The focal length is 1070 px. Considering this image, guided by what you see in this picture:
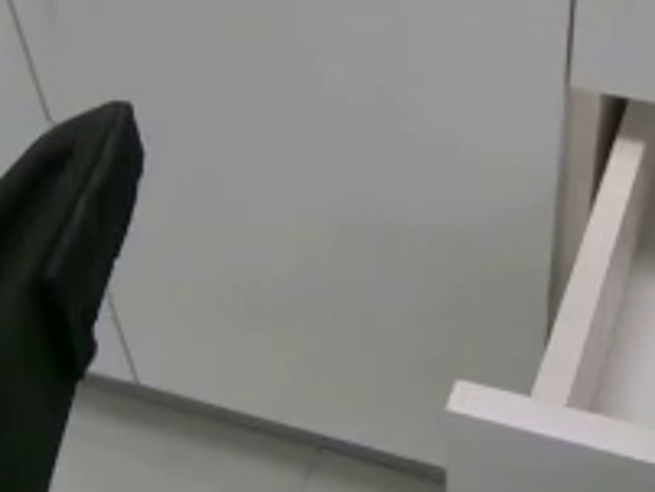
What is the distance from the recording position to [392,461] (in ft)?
3.350

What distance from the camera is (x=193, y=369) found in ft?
3.131

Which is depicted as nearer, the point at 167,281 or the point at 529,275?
the point at 529,275

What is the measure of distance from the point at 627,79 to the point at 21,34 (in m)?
0.420

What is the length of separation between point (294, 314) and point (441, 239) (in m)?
0.168

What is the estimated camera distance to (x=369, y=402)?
0.889 meters

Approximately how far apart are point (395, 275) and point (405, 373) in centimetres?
10.8

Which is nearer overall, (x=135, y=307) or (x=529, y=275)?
(x=529, y=275)

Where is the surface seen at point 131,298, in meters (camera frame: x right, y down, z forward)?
(-0.158, 0.044, 0.921)

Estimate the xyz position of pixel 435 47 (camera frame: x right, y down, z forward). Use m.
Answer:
(0.066, -0.118, 0.627)

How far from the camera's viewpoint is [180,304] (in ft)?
2.953

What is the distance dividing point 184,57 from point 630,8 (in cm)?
30.1

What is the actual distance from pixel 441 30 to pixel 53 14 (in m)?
0.276

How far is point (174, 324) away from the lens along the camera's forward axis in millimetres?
922

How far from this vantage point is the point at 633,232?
0.672 metres

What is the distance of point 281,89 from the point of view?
2.295 ft

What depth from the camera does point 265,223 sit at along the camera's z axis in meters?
0.791

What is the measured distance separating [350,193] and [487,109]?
0.135 m

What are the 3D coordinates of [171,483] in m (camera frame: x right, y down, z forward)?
(-0.143, 0.228, 1.053)

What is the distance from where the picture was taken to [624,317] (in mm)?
700
